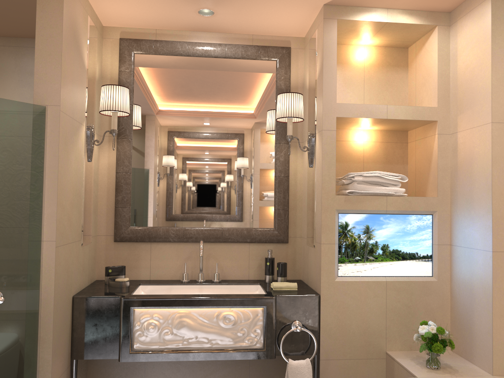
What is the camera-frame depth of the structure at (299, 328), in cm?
236.3
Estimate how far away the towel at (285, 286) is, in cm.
258.3
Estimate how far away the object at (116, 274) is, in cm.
267.0
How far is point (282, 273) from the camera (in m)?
2.693
